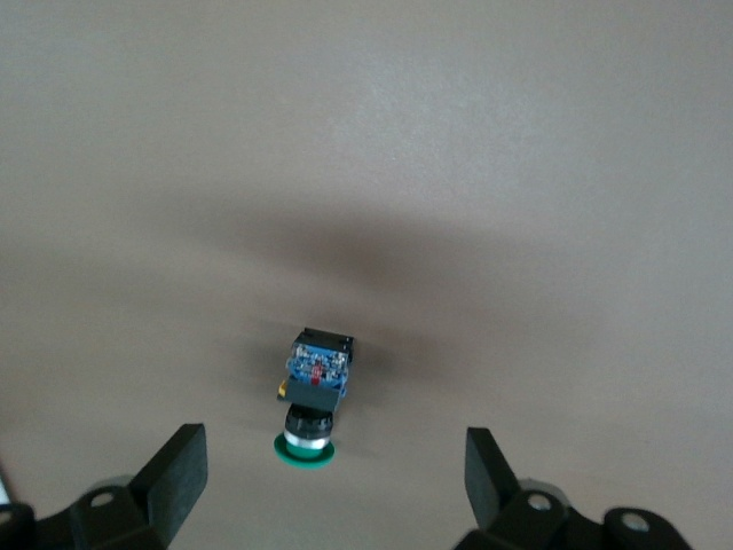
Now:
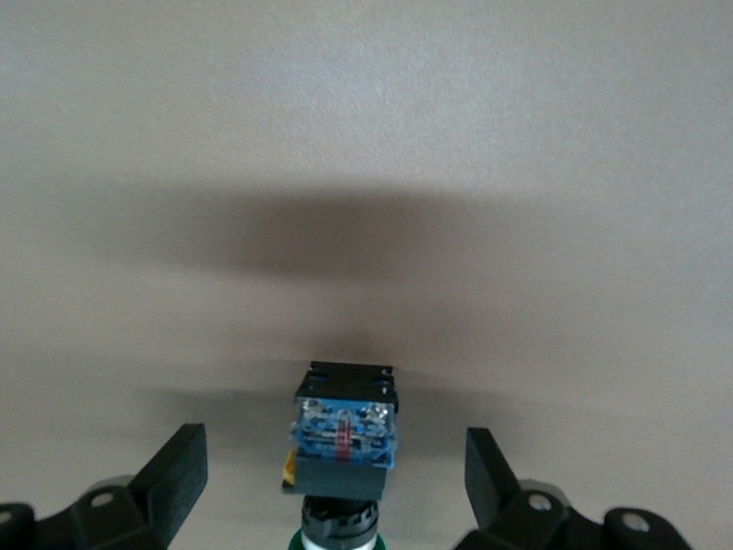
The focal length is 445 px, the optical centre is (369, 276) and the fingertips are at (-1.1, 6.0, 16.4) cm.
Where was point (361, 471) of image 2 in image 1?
[324, 392]
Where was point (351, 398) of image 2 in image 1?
[325, 347]
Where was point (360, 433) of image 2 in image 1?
[326, 369]
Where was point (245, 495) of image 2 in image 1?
[251, 408]
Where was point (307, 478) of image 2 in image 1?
[293, 393]
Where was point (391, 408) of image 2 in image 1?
[346, 357]
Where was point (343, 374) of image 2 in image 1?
[322, 335]
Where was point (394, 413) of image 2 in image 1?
[348, 361]
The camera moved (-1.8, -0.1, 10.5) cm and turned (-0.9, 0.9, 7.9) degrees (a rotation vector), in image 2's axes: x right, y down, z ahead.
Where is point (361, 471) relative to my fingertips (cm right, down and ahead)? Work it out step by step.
In image 1: (324, 392)
Lens distortion: small
Without the rotation = (324, 392) rotated by (0.9, -0.9, -7.9) degrees = (333, 390)
Parallax in y = 390 - 471 = -81 px
Pixels from centre = 390 - 276 = 114 px
Depth = (focal length * move down - pixels from centre * move ahead) / parallax = (445 * (-0.1) - 114 * 10.5) / (-81) = (-44.5 - 1197) / (-81) = -1241.5 / (-81) = 15.3 cm
Right of the camera = (x - centre x) * depth / focal length = (361 - 369) * 15.3 / 445 = -0.3 cm
Down from the camera = (y - centre y) * depth / focal length = (471 - 276) * 15.3 / 445 = 6.7 cm
From the fingertips = (right, down, depth) - fingertips = (-0.3, 6.7, 15.3) - (-1.1, 6.0, 16.4) = (0.8, 0.7, -1.1) cm
Between the fingers? yes
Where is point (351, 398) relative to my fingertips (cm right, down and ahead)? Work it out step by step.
In image 1: (325, 347)
Lens distortion: small
Without the rotation = (325, 347) rotated by (0.9, -0.9, -7.9) degrees = (328, 346)
Parallax in y = 346 - 398 = -52 px
Pixels from centre = 346 - 276 = 70 px
Depth = (focal length * move down - pixels from centre * move ahead) / parallax = (445 * (-0.1) - 70 * 10.5) / (-52) = (-44.5 - 735) / (-52) = -779.5 / (-52) = 15.0 cm
Right of the camera = (x - centre x) * depth / focal length = (351 - 369) * 15.0 / 445 = -0.6 cm
Down from the camera = (y - centre y) * depth / focal length = (398 - 276) * 15.0 / 445 = 4.1 cm
From the fingertips = (right, down, depth) - fingertips = (-0.6, 4.1, 15.0) - (-1.1, 6.0, 16.4) = (0.5, -1.9, -1.4) cm
Between the fingers? no
